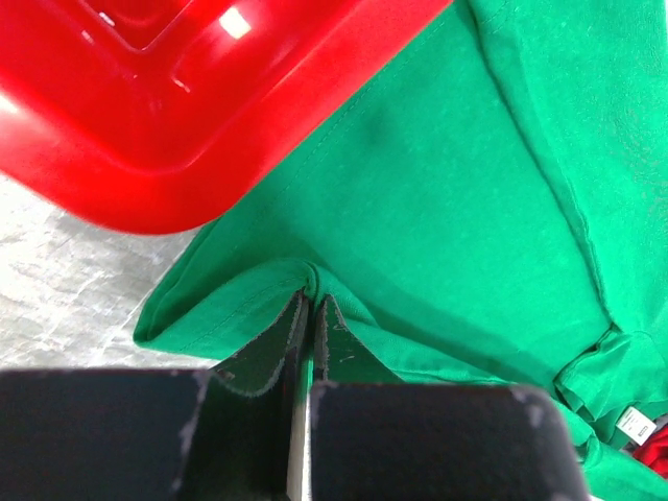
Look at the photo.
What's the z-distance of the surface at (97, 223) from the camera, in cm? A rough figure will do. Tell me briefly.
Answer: The surface at (97, 223) lies at roughly 7 cm from the camera.
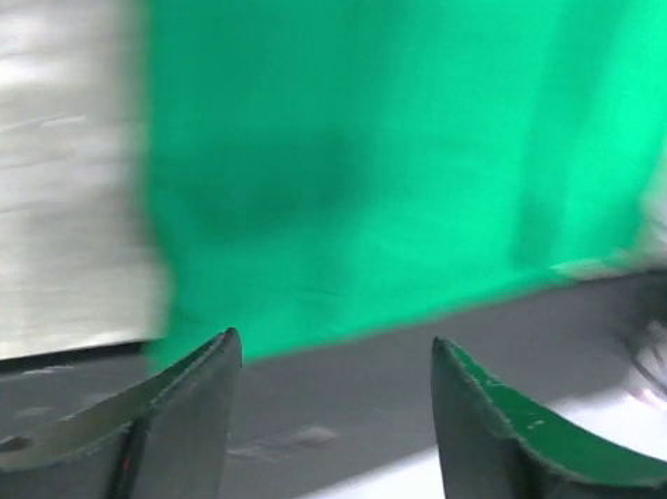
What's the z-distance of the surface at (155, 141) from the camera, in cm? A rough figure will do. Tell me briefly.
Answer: The surface at (155, 141) lies at roughly 17 cm from the camera.
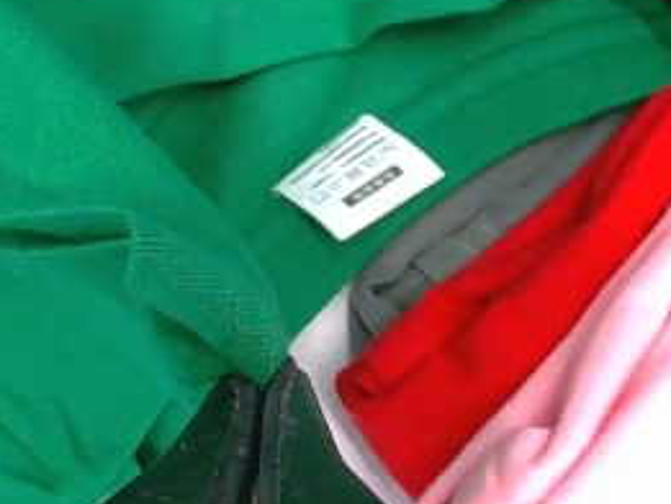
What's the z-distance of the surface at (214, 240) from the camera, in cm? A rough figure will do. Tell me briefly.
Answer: The surface at (214, 240) lies at roughly 15 cm from the camera.
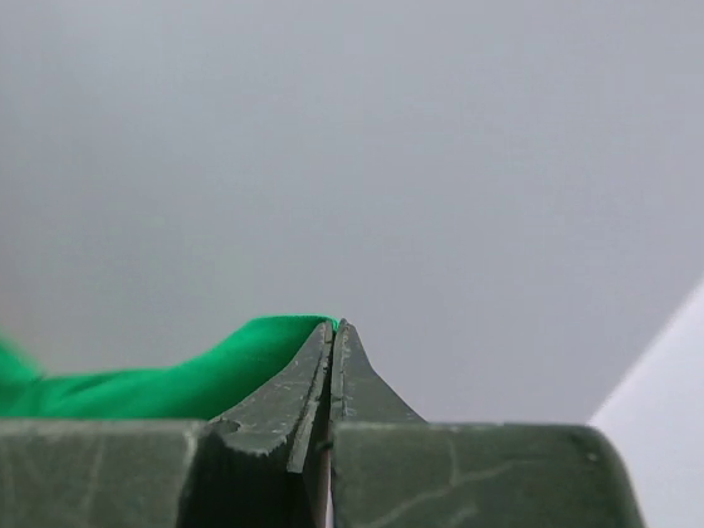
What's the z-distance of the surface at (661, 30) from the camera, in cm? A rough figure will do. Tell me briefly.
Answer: The surface at (661, 30) lies at roughly 56 cm from the camera.
